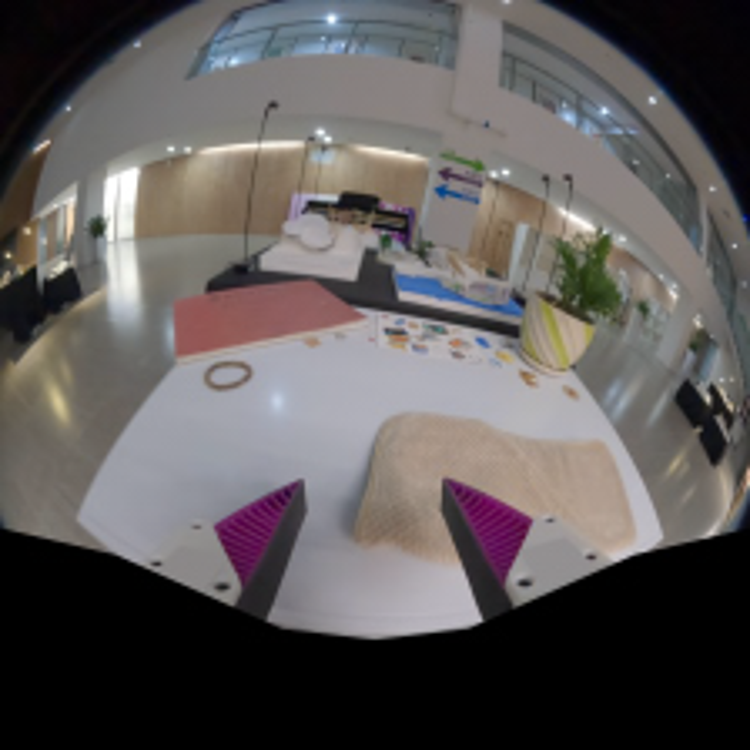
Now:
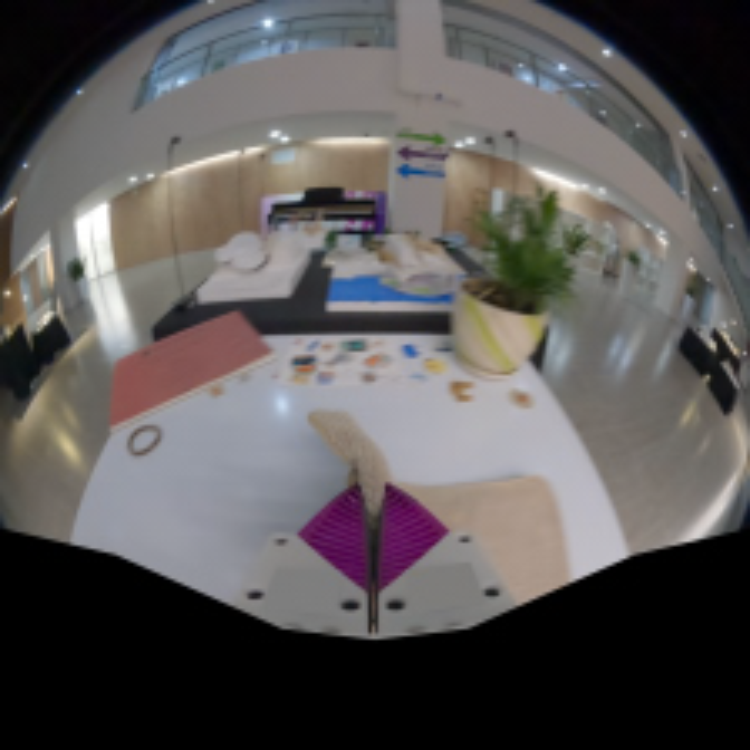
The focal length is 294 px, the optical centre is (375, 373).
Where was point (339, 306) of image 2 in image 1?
[409, 297]
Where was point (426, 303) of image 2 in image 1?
[484, 309]
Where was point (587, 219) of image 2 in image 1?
hidden
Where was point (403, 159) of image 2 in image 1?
[442, 179]
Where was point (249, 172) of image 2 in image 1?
[286, 165]
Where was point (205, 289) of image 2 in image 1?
[269, 257]
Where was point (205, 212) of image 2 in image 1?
[236, 197]
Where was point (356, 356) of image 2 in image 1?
[440, 337]
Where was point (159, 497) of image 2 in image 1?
[257, 431]
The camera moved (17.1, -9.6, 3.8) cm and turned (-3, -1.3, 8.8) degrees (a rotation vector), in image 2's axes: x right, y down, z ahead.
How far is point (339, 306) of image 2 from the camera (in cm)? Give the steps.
In image 1: (409, 297)
Lens distortion: small
With the camera's turn undone = (409, 297) rotated by (3, 1.3, -8.8) degrees = (403, 275)
Shift in x = 403 - 339 = 64 px
Pixels from centre = 403 - 375 = 28 px
Depth = (focal length * move right - pixels from centre * move ahead) / shift = (294 * 17.1 - 28 * 3.8) / 64 = (5027.4 - 106.4) / 64 = 4921 / 64 = 76.9 cm
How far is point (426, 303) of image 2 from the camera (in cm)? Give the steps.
In image 1: (484, 309)
Lens distortion: too large to triangulate
Depth ≈ 77.1 cm
